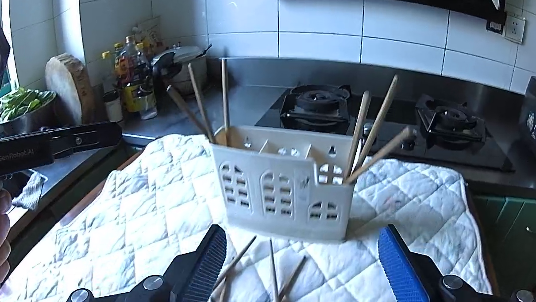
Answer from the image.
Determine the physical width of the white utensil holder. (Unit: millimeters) 181 millimetres.
